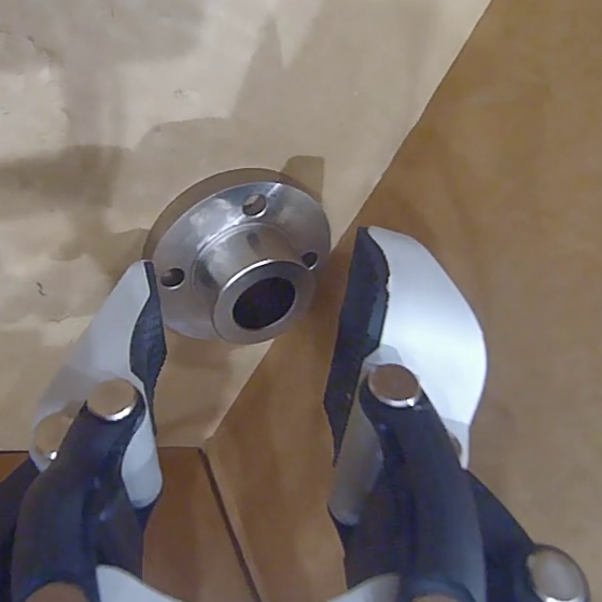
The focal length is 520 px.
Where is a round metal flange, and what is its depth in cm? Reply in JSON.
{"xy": [238, 252], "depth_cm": 13.7}
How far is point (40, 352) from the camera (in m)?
0.151
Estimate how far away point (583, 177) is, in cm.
10.9
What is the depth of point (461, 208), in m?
0.133
